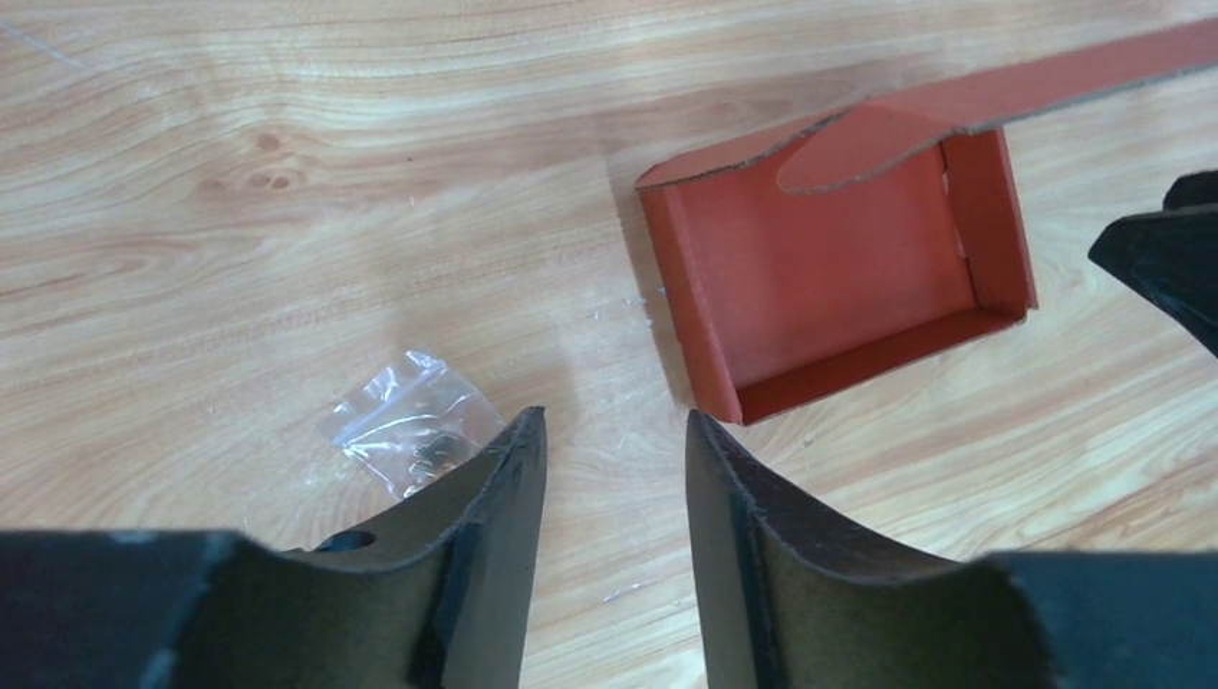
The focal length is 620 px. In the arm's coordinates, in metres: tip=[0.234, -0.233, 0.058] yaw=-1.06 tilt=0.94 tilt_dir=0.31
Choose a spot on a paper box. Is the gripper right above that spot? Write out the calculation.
Paper box: at (835, 223)
Going straight down, the gripper lands at: (571, 407)
Error right in the image ≈ 0.096 m
Error up in the image ≈ 0.067 m
Image right, in the arm's axes = (cos(yaw), sin(yaw)) = (cos(-1.06), sin(-1.06)) = (0.489, -0.872)
Image up, in the arm's axes = (-sin(yaw), cos(yaw)) = (0.872, 0.489)
Move = error right * image right + error up * image up = 0.096 * (0.489, -0.872) + 0.067 * (0.872, 0.489) = (0.105, -0.051) m
New position = tip + move = (0.234, -0.233) + (0.105, -0.051) = (0.339, -0.284) m
Length of the move = sqrt(0.105^2 + (-0.051)^2) = 0.117 m
Lined up (within 0.02 m)? 0.117 >= 0.02, so no
